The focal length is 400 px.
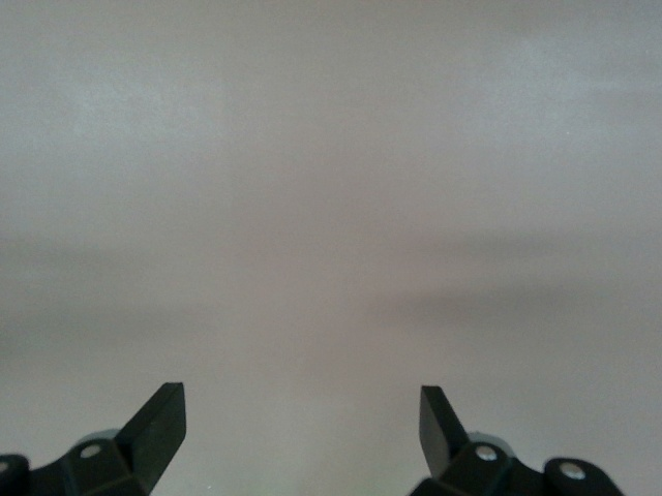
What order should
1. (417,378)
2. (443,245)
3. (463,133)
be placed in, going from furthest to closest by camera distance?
(417,378)
(443,245)
(463,133)

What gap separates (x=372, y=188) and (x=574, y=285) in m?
0.310

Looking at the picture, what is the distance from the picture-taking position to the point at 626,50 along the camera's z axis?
1.567 feet

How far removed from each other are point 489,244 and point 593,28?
0.924 feet

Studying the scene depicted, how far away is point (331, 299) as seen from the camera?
0.539 metres

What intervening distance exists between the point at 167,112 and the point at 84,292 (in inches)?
10.38

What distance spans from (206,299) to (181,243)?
0.081 meters

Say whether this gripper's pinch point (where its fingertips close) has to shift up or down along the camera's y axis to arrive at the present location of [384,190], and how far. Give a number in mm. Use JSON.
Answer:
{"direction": "up", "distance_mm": 135}

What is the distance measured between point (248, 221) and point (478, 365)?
1.237 ft

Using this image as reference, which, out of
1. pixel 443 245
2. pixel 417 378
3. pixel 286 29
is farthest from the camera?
pixel 417 378

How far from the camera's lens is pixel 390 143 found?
495 mm

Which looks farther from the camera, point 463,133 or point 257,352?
point 257,352

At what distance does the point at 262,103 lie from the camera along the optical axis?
481 mm

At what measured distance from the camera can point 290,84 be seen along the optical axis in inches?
18.75

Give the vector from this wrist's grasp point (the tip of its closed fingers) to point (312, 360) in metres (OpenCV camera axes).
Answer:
(-0.018, 0.095, 0.395)

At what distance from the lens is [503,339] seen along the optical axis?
56.0cm

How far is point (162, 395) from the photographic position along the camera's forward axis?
0.447 ft

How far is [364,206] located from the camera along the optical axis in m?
0.512

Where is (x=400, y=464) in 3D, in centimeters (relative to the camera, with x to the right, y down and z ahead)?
(10.2, 32.6, 60.2)

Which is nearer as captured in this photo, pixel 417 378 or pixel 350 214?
pixel 350 214

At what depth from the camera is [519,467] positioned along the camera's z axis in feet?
0.346

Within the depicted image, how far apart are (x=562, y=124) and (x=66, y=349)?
28.26 inches

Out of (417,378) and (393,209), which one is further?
(417,378)

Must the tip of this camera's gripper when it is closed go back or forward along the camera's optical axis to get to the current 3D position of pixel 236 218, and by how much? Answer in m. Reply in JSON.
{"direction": "forward", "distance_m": 0.347}

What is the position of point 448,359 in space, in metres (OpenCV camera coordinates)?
(0.162, 0.155, 0.564)

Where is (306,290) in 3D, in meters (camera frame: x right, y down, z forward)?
(-0.036, 0.055, 0.536)

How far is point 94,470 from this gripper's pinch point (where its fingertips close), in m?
0.082
